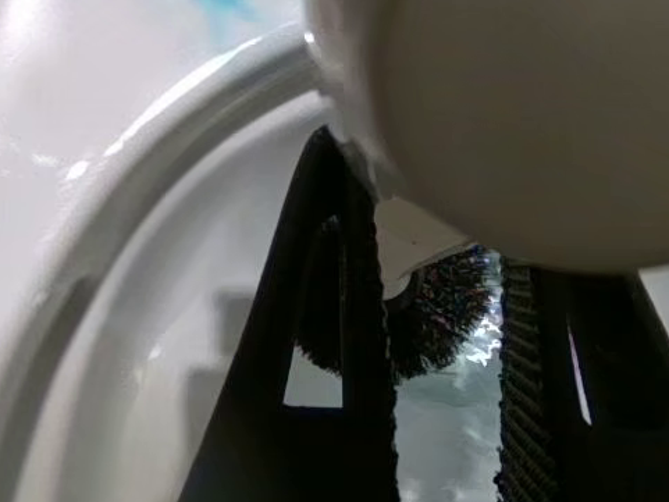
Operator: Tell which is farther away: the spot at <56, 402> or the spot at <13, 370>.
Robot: Farther: the spot at <56, 402>
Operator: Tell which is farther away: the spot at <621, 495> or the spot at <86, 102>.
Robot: Farther: the spot at <86, 102>
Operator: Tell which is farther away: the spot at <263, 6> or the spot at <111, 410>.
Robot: Farther: the spot at <111, 410>
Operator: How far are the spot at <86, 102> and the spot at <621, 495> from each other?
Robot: Roughly 220 millimeters in a straight line.
